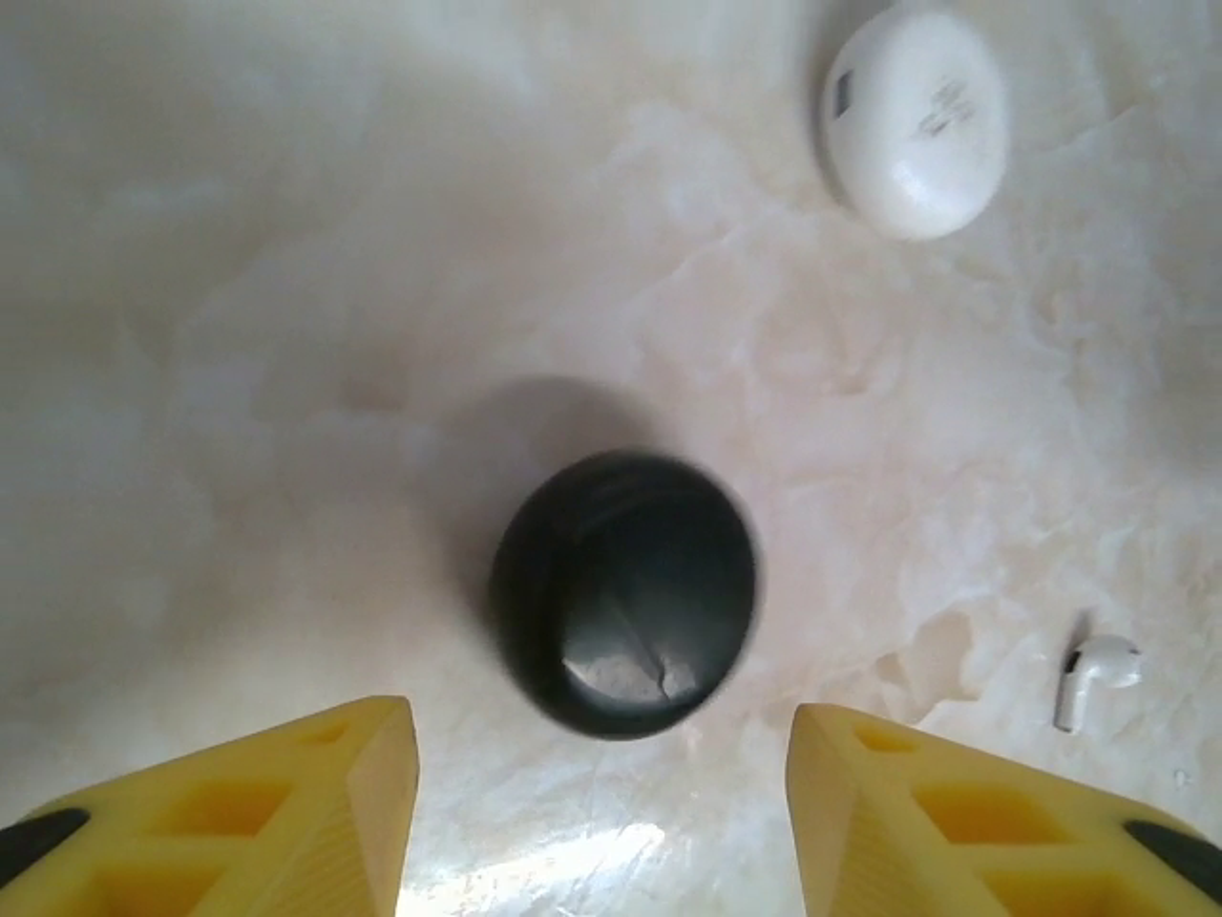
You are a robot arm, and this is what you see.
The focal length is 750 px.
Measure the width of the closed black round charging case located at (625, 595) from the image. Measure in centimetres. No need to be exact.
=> Approximately 5 centimetres.
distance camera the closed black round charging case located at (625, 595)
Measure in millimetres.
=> Approximately 120 millimetres.
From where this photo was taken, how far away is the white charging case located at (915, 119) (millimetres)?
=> Approximately 154 millimetres.
